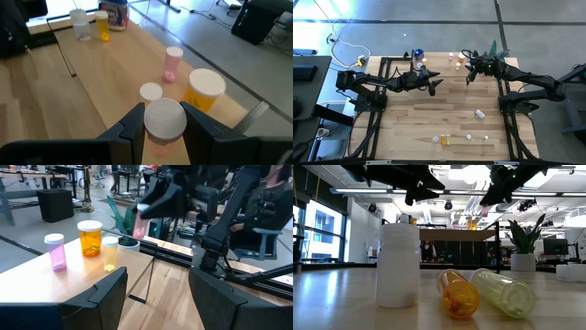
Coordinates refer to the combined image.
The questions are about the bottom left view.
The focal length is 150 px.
**Fingertips: closer than 10 inches to the small yellowish vial @ (110, 254)?**
Yes

